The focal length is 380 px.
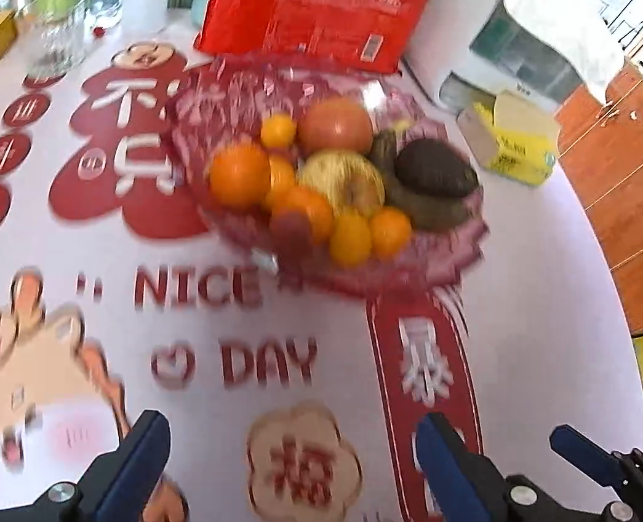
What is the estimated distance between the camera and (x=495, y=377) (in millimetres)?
321

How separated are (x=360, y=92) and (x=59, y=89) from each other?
32.6 centimetres

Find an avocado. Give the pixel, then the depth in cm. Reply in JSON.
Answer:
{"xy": [432, 169], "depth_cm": 29.7}

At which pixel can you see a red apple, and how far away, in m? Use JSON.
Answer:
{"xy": [335, 124], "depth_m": 0.313}

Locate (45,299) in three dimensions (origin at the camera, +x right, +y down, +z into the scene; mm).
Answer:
(-192, 20, 214)

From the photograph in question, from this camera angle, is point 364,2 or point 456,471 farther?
point 364,2

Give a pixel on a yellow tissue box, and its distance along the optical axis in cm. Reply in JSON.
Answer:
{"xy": [512, 144], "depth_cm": 46.0}

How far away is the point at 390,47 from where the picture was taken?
1.543ft

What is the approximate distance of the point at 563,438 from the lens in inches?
6.97

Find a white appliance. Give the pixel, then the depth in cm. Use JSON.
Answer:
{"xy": [519, 31], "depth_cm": 39.7}

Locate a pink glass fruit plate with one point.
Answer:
[451, 264]

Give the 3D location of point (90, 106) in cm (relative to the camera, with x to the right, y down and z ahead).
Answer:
(-22.8, -16.9, 31.3)

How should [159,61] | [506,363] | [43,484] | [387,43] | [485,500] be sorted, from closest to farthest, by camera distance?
1. [485,500]
2. [43,484]
3. [506,363]
4. [159,61]
5. [387,43]

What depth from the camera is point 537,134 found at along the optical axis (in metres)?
0.482

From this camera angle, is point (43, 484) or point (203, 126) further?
point (203, 126)

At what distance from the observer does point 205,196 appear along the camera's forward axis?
0.231 meters

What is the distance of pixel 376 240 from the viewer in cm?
27.9

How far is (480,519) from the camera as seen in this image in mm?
64

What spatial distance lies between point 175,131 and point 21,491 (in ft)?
0.859

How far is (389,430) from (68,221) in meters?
0.297

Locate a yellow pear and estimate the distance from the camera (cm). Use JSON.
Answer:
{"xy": [343, 181], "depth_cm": 28.0}

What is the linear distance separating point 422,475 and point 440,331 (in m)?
0.127

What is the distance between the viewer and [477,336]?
0.335 m
